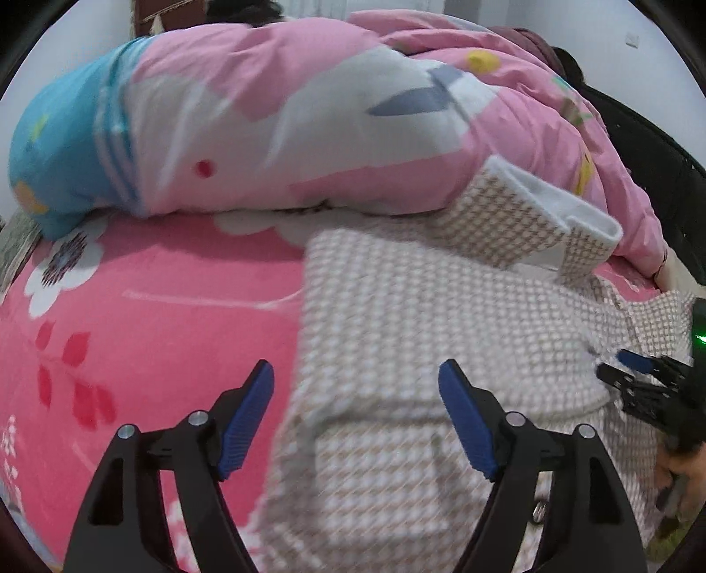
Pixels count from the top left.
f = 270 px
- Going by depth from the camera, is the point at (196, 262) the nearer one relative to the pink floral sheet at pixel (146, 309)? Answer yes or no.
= no
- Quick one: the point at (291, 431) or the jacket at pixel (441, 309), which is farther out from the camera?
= jacket at pixel (441, 309)
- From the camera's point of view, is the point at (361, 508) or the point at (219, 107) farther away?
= point at (219, 107)
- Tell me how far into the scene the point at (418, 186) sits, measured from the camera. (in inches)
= 10.1
